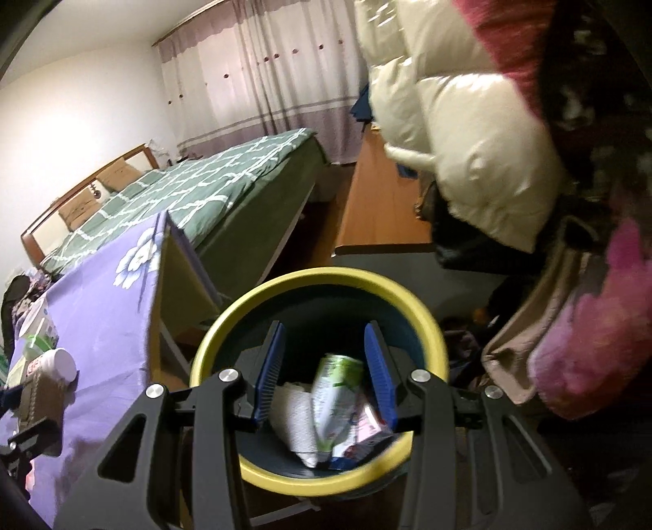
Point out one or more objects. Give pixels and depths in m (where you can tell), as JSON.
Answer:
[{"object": "held box", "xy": [39, 391]}, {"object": "bin", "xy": [326, 273], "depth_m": 0.281}]

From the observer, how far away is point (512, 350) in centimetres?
16.4

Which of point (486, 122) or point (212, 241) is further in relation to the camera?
point (212, 241)

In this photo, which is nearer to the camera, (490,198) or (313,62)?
(490,198)

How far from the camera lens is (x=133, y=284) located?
26.2 cm

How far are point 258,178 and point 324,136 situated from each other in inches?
67.63

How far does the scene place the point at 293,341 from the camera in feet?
1.022

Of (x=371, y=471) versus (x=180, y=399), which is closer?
(x=180, y=399)

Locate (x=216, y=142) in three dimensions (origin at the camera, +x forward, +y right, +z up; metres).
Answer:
(2.749, -1.381, 1.597)

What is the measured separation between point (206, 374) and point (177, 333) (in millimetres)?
462

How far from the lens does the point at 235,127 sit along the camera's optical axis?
8.548ft

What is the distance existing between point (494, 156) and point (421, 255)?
1.286ft

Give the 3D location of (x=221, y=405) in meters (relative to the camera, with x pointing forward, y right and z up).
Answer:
(0.061, -0.030, -0.041)

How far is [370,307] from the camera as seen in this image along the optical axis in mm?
272

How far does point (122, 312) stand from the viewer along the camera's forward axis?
22.3cm

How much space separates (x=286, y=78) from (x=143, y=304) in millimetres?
2875

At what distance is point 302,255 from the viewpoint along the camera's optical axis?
1.549 meters

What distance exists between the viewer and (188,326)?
0.589 meters
